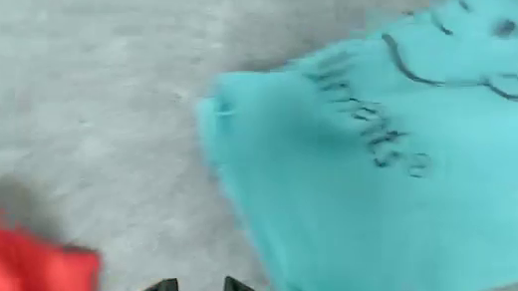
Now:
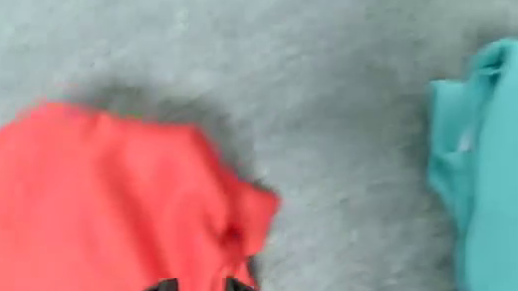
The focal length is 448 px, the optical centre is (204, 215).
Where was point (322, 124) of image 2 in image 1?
[122, 171]
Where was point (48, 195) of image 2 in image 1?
out of view
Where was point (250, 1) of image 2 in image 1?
[24, 78]
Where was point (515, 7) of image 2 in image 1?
[265, 12]
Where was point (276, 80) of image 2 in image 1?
[67, 143]
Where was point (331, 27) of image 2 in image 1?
[104, 81]
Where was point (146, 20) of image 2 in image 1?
out of view
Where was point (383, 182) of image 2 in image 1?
[195, 211]
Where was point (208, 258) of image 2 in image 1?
out of view
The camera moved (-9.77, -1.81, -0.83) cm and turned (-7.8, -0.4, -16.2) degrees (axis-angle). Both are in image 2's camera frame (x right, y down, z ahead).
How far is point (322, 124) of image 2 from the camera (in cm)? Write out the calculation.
Match in image 1: (122, 171)
Lens distortion: small
Without the rotation = (122, 171) rotated by (7.8, 0.4, 16.2) degrees = (148, 88)
Disparity in x = 148 − 322 = -174 px
Pixels from centre = 148 − 204 = -56 px
Depth = (focal length × move right − pixels from centre × move ahead) ÷ disparity = (448 × (-9.77) − (-56) × (-0.83)) ÷ (-174) = (-4376.96 − 46.48) ÷ (-174) = -4423.44 ÷ (-174) = 25.4 cm
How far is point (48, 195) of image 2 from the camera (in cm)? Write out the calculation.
Match in image 1: out of view, so can't triangulate
Depth by eye ≈ 21.0 cm
